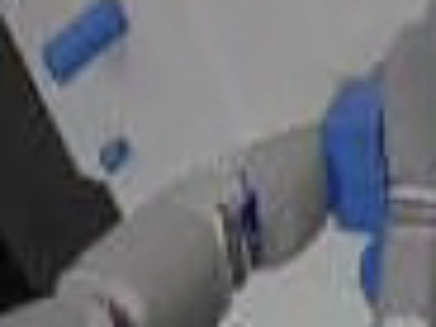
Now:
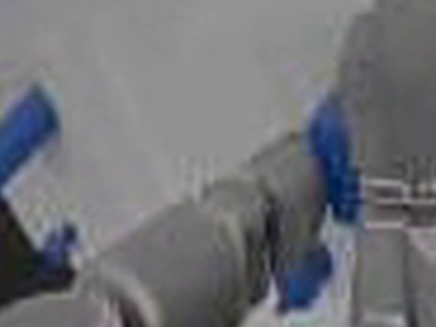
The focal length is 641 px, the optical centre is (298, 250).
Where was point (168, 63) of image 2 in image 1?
out of view
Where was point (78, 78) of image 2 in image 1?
out of view
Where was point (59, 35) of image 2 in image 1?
out of view
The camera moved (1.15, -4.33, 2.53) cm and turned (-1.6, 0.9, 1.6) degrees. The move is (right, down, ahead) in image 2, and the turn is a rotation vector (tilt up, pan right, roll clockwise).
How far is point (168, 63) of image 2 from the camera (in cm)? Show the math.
Match in image 1: out of view, so can't triangulate
Estimated depth ≈ 18.5 cm
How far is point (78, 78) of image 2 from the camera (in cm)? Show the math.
Match in image 1: out of view, so can't triangulate
Estimated depth ≈ 21.2 cm
